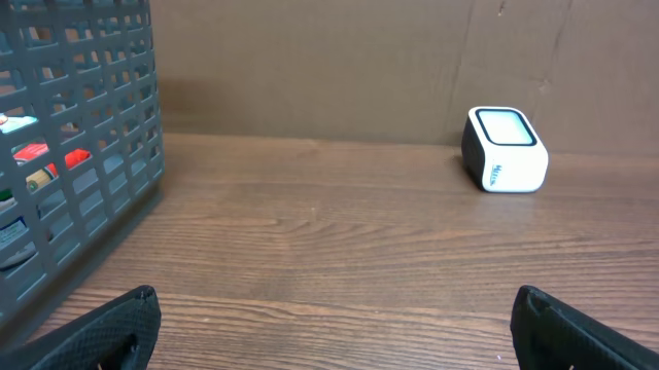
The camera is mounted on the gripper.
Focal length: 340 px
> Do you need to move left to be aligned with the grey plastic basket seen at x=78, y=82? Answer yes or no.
yes
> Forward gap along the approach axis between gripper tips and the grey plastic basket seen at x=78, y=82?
7.8 inches
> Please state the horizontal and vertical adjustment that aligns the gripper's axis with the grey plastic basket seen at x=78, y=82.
7.8 inches to the left, 1.2 inches up
